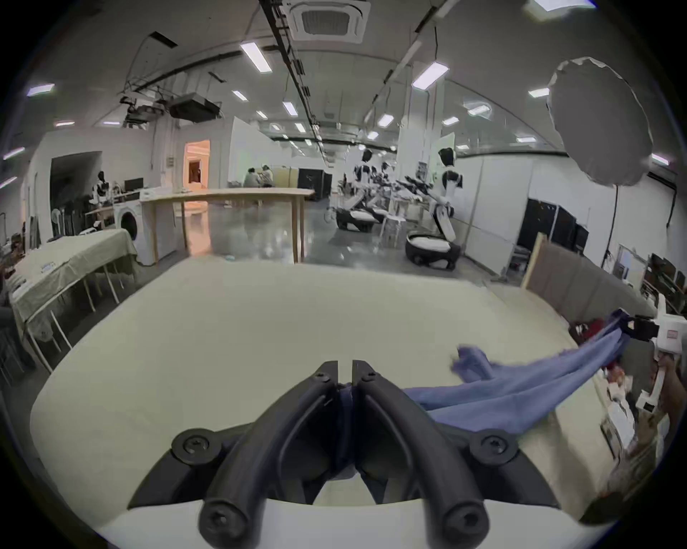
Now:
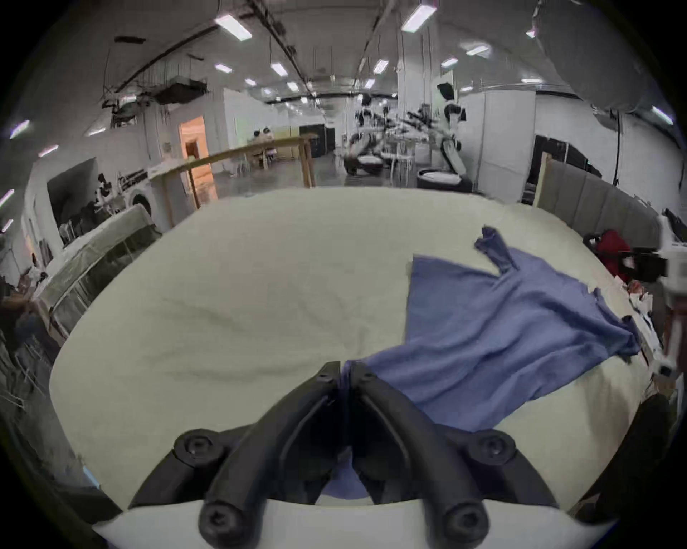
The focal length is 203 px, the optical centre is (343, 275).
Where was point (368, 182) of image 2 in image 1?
[357, 239]
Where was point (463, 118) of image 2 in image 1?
[459, 185]
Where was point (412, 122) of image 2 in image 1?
[409, 185]
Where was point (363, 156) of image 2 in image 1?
[356, 211]
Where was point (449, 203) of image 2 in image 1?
[435, 302]
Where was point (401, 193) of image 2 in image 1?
[387, 284]
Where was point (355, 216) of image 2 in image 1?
[334, 325]
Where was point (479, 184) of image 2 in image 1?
[467, 247]
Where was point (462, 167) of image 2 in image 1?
[452, 233]
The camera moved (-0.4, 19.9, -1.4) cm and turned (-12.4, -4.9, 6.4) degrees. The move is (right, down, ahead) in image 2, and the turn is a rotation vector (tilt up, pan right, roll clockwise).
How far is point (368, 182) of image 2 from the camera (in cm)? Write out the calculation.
Match in image 1: (357, 239)
Lens distortion: too large to triangulate
Estimated depth ≈ 307.9 cm
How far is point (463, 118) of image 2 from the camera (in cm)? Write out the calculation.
Match in image 1: (459, 185)
Lens distortion: too large to triangulate
Estimated depth ≈ 162.9 cm
